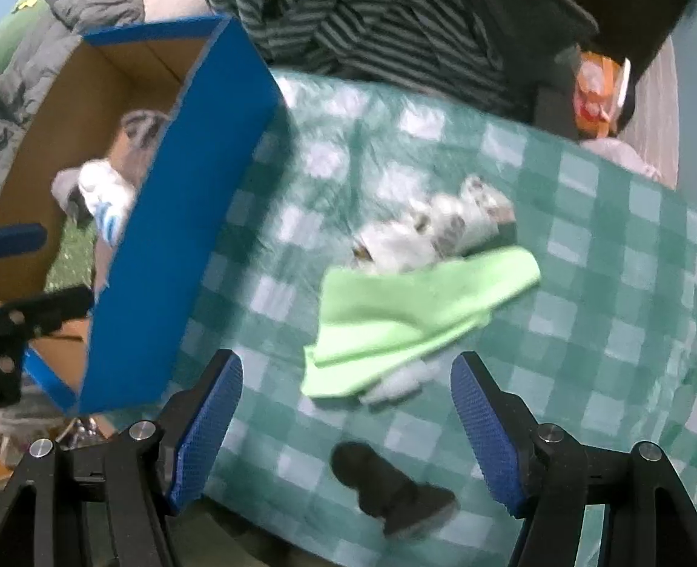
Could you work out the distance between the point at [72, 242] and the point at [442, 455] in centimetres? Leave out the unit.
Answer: 41.6
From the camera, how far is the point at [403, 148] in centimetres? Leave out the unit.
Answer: 29.0
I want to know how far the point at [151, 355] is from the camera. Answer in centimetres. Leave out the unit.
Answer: 26.3
